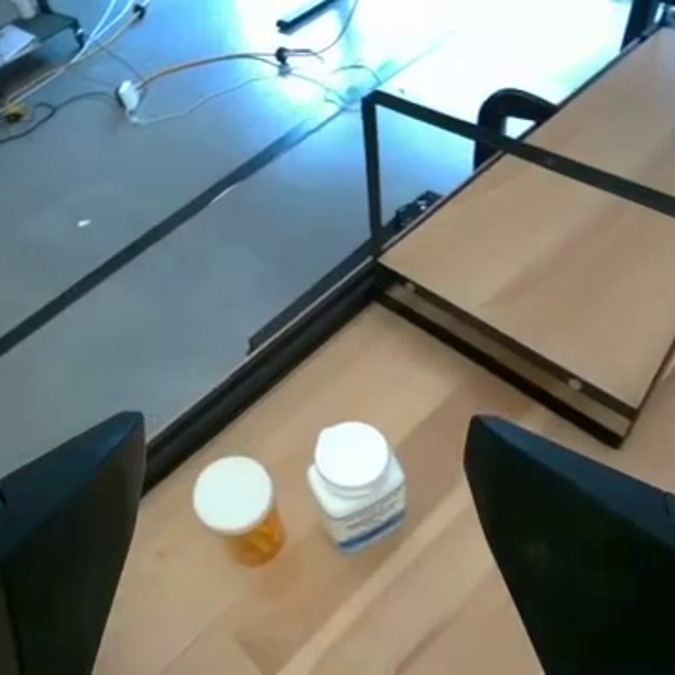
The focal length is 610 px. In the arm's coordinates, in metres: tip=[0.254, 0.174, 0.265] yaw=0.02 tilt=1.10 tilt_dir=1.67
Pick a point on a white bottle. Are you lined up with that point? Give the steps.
White bottle: pixel (355, 475)
Going straight down, the gripper lands: below the picture
Offset right in the picture ≈ 0.013 m
Offset up in the picture ≈ 0.103 m
Picture right, in the arm's axes = (cos(yaw), sin(yaw)) = (cos(0.02), sin(0.02)) = (1.000, 0.020)
Picture up, in the arm's axes = (-sin(yaw), cos(yaw)) = (-0.020, 1.000)
Move = offset right * picture right + offset up * picture up = 0.013 * (1.000, 0.020) + 0.103 * (-0.020, 1.000) = (0.011, 0.103) m
New position = tip + move = (0.254, 0.174) + (0.011, 0.103) = (0.265, 0.277) m
Distance to move = sqrt(0.011^2 + 0.103^2) = 0.104 m
Lined up (within 0.02 m)? 0.104 >= 0.02, so no
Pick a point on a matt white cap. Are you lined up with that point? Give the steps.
Matt white cap: pixel (235, 490)
Going straight down, the gripper lands: below the picture
Offset right in the picture ≈ -0.054 m
Offset up in the picture ≈ 0.110 m
Picture right, in the arm's axes = (cos(yaw), sin(yaw)) = (cos(0.02), sin(0.02)) = (1.000, 0.020)
Picture up, in the arm's axes = (-sin(yaw), cos(yaw)) = (-0.020, 1.000)
Move = offset right * picture right + offset up * picture up = -0.054 * (1.000, 0.020) + 0.110 * (-0.020, 1.000) = (-0.056, 0.109) m
New position = tip + move = (0.254, 0.174) + (-0.056, 0.109) = (0.198, 0.283) m
Distance to move = sqrt((-0.056)^2 + 0.109^2) = 0.123 m
Lined up (within 0.02 m)? 0.123 >= 0.02, so no
